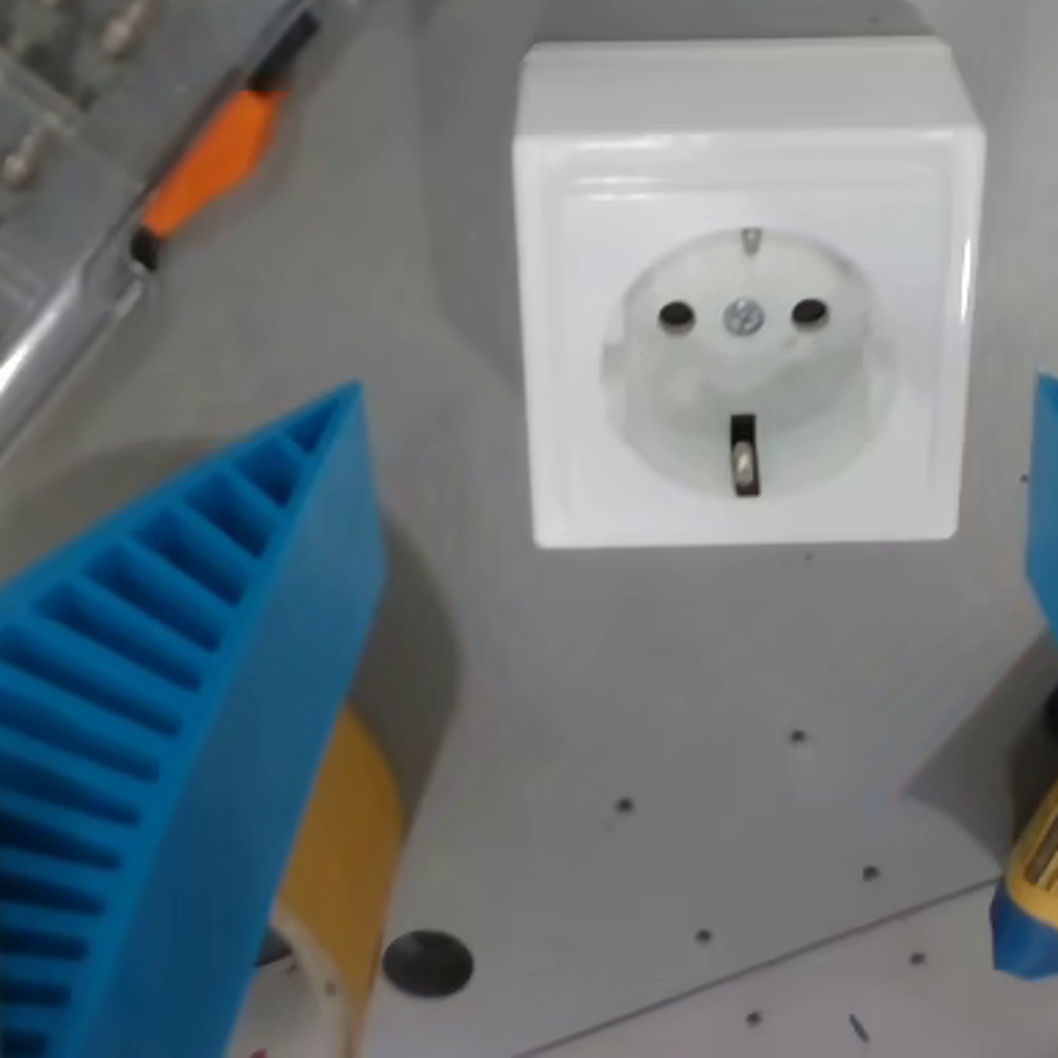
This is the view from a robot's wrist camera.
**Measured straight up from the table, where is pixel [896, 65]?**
1.5 cm.

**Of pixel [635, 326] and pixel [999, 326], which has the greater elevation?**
Pixel [635, 326].

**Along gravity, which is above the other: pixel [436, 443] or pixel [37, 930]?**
Pixel [37, 930].

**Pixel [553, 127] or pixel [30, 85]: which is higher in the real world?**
Pixel [553, 127].

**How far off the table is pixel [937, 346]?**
4.8 cm.

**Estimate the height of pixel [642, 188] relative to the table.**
4.8 cm.

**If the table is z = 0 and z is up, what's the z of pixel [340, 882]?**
3.7 cm.

